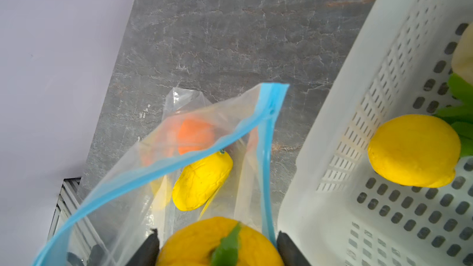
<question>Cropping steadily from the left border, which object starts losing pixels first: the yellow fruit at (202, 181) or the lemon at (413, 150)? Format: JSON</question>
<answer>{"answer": "the yellow fruit"}</answer>
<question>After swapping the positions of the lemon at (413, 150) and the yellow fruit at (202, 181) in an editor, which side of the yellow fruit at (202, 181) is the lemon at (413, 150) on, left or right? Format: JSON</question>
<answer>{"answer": "left"}</answer>
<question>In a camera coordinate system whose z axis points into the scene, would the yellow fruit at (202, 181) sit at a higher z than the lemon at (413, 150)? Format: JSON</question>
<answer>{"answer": "yes"}</answer>
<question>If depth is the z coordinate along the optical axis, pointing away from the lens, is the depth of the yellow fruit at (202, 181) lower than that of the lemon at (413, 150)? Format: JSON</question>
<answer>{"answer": "no"}</answer>
